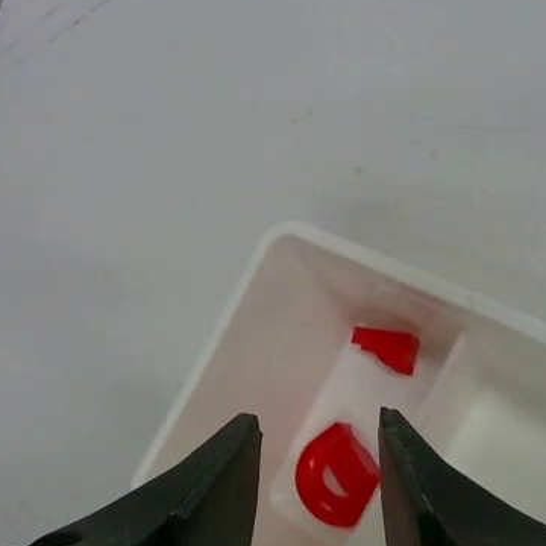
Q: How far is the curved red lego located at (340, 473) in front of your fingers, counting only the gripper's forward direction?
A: 5.8 centimeters ahead.
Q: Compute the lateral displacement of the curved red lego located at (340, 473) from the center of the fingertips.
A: About 0.6 centimeters to the right.
